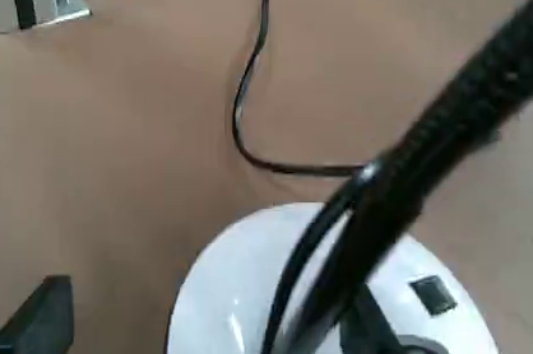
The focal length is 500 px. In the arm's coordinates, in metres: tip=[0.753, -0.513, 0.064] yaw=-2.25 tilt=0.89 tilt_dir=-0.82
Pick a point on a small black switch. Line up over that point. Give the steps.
Small black switch: pixel (431, 292)
Spot straight below the gripper: (193, 340)
Offset right in the image ~ 0.102 m
Offset up in the image ~ 0.026 m
Image right, in the arm's axes = (cos(yaw), sin(yaw)) = (cos(-2.25), sin(-2.25)) = (-0.628, -0.778)
Image up, in the arm's axes = (-sin(yaw), cos(yaw)) = (0.778, -0.628)
Move = offset right * image right + offset up * image up = 0.102 * (-0.628, -0.778) + 0.026 * (0.778, -0.628) = (-0.044, -0.096) m
Target = tip + move = (0.753, -0.513) + (-0.044, -0.096) = (0.709, -0.609) m
Length of the move = sqrt((-0.044)**2 + (-0.096)**2) = 0.106 m
Lined up before moving (within 0.02 m)? 0.106 >= 0.02, so no
